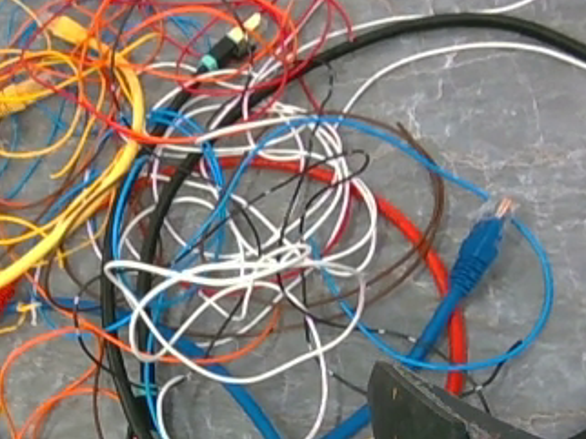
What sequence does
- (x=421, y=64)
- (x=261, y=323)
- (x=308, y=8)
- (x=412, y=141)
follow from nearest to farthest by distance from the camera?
(x=261, y=323) → (x=412, y=141) → (x=421, y=64) → (x=308, y=8)

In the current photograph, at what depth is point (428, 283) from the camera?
31.8cm

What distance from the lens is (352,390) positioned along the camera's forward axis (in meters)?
0.299

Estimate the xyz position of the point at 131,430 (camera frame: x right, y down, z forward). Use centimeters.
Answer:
(-6.9, 9.1, 29.4)

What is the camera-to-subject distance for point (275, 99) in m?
0.350

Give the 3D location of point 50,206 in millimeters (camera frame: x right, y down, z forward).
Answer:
(-131, -7, 373)

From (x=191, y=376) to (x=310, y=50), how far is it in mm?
187

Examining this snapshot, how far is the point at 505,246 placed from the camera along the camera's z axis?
0.320 metres

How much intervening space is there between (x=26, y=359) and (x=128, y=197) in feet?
0.314

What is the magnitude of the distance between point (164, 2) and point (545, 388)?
0.301 m

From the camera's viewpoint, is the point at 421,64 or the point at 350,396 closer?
the point at 350,396

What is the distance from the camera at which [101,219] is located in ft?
1.188

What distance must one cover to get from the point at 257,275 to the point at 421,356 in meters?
0.079

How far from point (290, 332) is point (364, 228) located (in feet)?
0.195

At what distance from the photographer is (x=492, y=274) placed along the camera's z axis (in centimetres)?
31.5

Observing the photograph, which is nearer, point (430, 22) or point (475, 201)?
point (475, 201)

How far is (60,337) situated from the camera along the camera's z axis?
33.4 centimetres

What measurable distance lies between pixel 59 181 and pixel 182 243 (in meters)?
0.090

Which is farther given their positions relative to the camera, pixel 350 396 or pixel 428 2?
pixel 428 2

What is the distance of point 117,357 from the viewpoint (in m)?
0.299

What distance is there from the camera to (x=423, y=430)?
12.1cm

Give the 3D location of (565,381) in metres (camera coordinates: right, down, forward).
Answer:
(0.104, 0.063, 0.289)

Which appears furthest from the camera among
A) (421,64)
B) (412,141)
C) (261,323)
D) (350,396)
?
(421,64)
